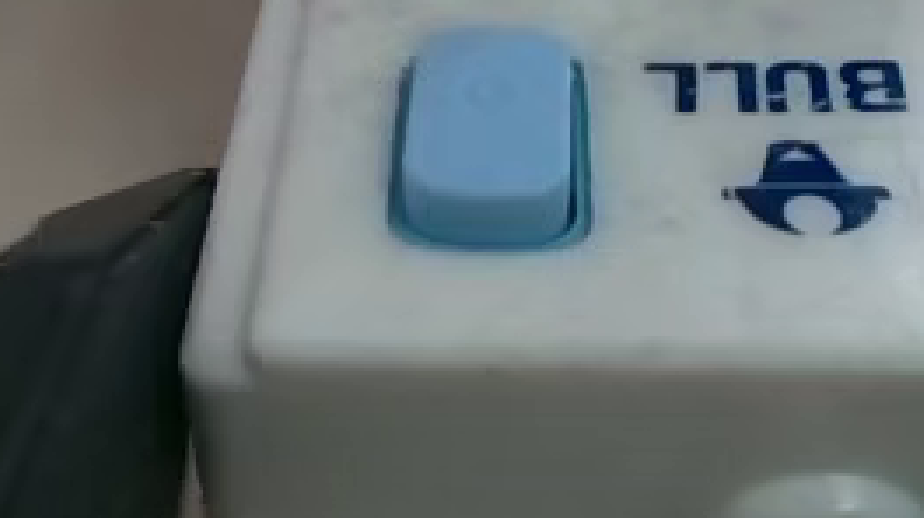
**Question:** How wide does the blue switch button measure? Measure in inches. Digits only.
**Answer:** 0.5

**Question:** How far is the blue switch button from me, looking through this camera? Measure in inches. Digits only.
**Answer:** 3.6

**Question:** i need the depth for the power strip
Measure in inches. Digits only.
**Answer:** 3.4

